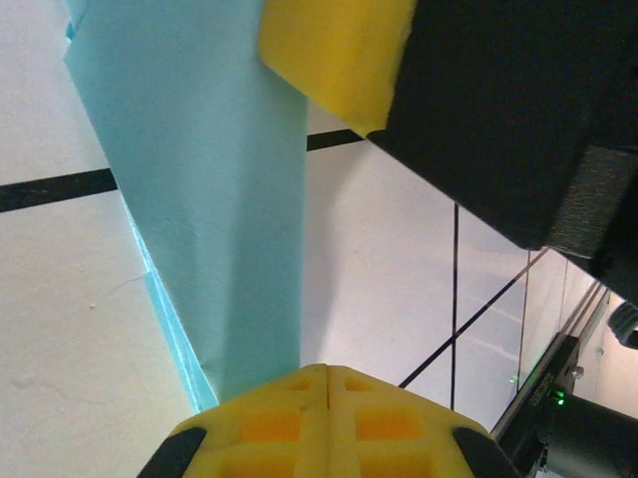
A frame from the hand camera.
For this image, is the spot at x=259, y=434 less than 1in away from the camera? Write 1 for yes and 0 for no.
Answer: 0
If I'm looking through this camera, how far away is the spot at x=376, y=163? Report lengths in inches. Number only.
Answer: 4.8
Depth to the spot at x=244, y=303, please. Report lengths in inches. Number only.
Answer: 3.7
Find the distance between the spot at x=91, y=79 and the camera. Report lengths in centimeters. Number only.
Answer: 6.4
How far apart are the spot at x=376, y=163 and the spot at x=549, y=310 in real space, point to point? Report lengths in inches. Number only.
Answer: 10.4
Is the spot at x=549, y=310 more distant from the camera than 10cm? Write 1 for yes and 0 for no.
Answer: 1
